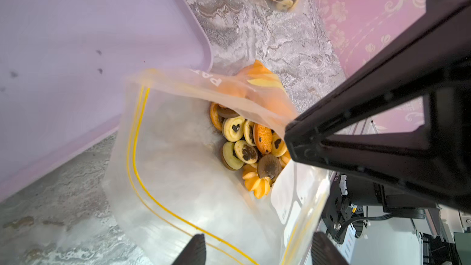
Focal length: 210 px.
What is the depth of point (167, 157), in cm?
19.0
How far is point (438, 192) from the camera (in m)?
0.08
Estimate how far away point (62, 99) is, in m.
0.14
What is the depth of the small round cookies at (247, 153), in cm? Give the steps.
Real size ≈ 3.0 cm
Edge pixels: (234, 146), (258, 159)
Apparent size = √((258 - 234)² + (159 - 146)²) = 27 px
Distance from the camera = focal length · real size / apparent size = 210 · 3.0 / 27 = 23.3 cm
